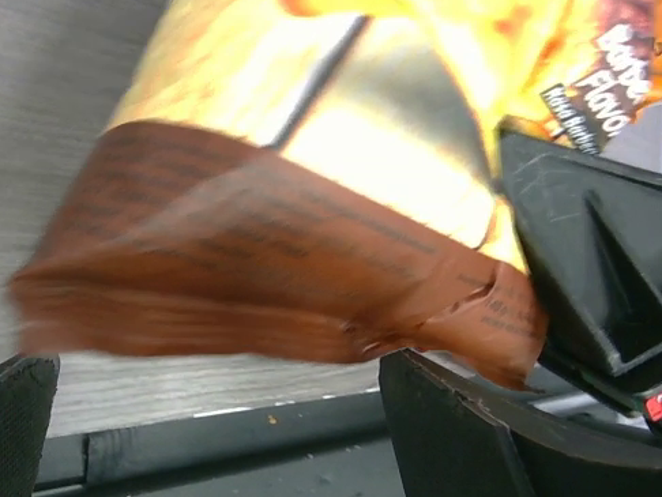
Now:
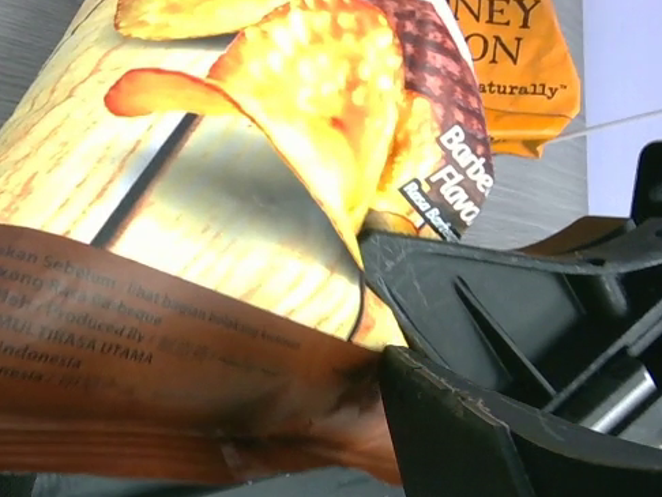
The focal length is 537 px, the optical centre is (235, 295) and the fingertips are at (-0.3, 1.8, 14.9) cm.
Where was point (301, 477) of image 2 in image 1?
[361, 452]
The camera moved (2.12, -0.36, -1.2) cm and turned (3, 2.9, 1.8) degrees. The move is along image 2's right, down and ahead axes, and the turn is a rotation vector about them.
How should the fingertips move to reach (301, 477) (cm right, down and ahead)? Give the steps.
In image 1: (361, 452)
Lens distortion: small
With the camera's turn undone = (361, 452) rotated by (-3, -2.9, -1.8) degrees = (340, 477)
Shift in x = 340 - 301 = 39 px
Pixels from centre = 340 - 235 = 105 px
Depth = (focal length × move right - pixels from centre × move ahead) / shift = (537 × 2.12 - 105 × (-1.2)) / 39 = (1138.44 - (-126)) / 39 = 1264.44 / 39 = 32.4 cm
Right of the camera = (x - centre x) × depth / focal length = (301 - 235) × 32.4 / 537 = 4.0 cm
Down from the camera = (y - centre y) × depth / focal length = (477 - 295) × 32.4 / 537 = 11.0 cm
From the fingertips = (right, down, depth) - fingertips = (4.0, 11.0, 32.4) - (-0.3, 1.8, 14.9) = (4.3, 9.2, 17.5) cm
Between the fingers? no
